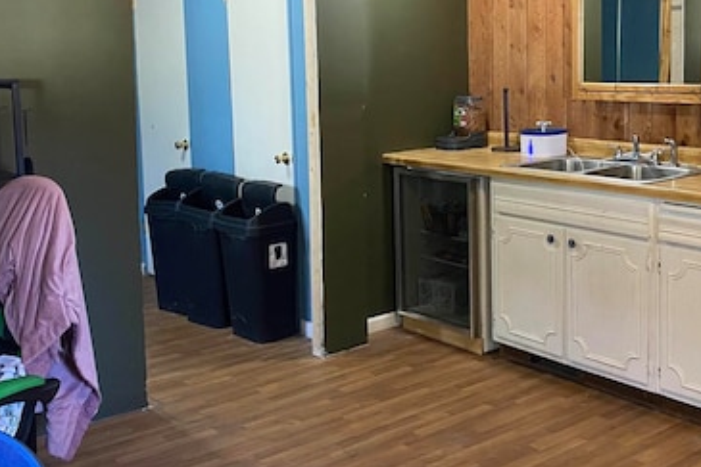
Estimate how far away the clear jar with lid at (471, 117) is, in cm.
524.2
